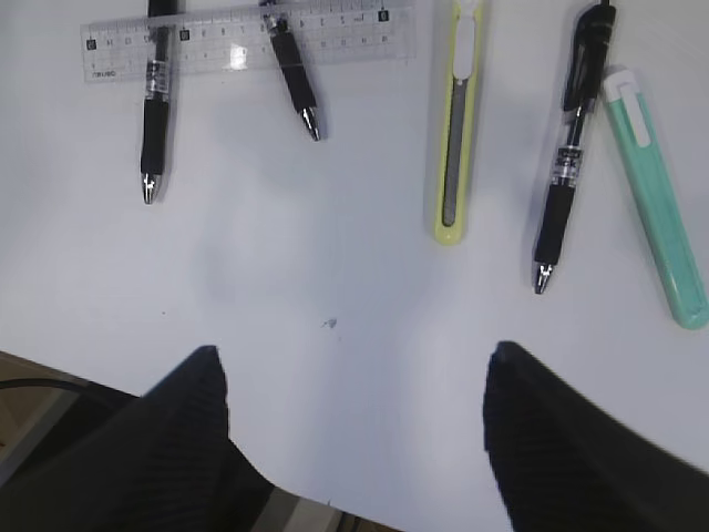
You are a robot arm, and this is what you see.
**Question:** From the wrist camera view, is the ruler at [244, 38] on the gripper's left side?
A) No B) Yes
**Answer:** B) Yes

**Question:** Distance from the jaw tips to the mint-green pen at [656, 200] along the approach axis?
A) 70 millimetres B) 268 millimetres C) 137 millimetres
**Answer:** C) 137 millimetres

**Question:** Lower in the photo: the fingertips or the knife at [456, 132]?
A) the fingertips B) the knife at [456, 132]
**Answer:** A) the fingertips

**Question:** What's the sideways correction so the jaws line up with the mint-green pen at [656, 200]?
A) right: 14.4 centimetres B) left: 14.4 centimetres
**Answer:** A) right: 14.4 centimetres

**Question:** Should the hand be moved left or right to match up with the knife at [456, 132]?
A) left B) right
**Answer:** B) right

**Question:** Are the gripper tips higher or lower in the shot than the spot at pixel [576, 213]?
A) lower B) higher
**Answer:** A) lower

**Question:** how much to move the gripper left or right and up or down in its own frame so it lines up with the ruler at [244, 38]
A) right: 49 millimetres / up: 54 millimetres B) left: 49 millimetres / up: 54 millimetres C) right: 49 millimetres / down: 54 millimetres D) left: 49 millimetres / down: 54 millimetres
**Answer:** B) left: 49 millimetres / up: 54 millimetres

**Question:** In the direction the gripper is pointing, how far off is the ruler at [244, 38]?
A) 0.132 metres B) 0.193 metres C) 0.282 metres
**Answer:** B) 0.193 metres

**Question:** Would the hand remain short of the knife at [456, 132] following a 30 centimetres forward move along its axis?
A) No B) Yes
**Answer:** A) No

